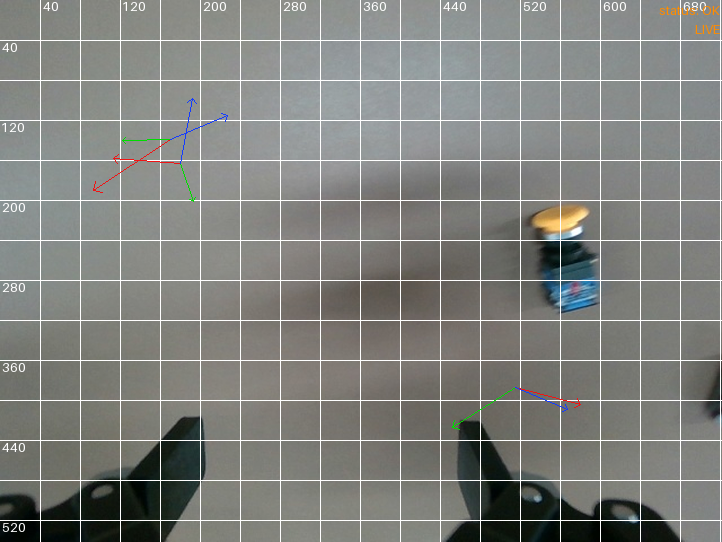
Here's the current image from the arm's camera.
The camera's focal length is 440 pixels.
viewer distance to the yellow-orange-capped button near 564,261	33.9 centimeters
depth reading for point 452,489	43.8 centimeters
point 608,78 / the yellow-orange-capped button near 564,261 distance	14.0 centimeters
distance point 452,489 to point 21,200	48.3 centimeters
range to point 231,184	36.2 centimeters
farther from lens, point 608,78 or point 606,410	Point 606,410
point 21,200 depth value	37.5 centimeters
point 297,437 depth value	43.1 centimeters
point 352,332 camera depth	39.5 centimeters
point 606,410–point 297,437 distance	29.5 centimeters
